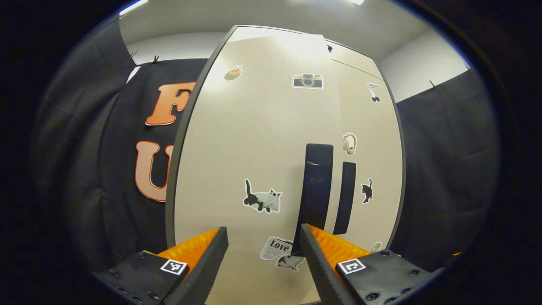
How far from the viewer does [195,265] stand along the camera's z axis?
6.5 cm

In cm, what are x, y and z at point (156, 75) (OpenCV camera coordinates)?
(-72.2, -57.6, 68.2)

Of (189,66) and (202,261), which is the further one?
(189,66)

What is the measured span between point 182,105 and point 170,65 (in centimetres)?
45.4

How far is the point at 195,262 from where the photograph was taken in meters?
0.069

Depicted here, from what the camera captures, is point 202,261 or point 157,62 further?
point 157,62

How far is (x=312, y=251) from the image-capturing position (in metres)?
0.097

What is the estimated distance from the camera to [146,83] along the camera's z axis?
0.649 meters

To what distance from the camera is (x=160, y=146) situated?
1.955ft

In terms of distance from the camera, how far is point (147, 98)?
0.631 meters

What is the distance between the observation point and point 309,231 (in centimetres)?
12.7

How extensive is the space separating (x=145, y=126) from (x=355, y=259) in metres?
0.904

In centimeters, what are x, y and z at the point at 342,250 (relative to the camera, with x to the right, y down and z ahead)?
(5.6, 8.3, 8.6)

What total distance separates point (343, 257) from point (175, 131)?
2.531ft

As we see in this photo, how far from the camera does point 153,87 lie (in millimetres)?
657

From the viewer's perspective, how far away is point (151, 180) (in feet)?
1.851

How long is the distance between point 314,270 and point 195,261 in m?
0.086

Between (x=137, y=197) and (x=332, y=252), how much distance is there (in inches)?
34.22

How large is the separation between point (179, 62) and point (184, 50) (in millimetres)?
172

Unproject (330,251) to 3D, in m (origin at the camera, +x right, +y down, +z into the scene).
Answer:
(0.046, 0.084, 0.089)
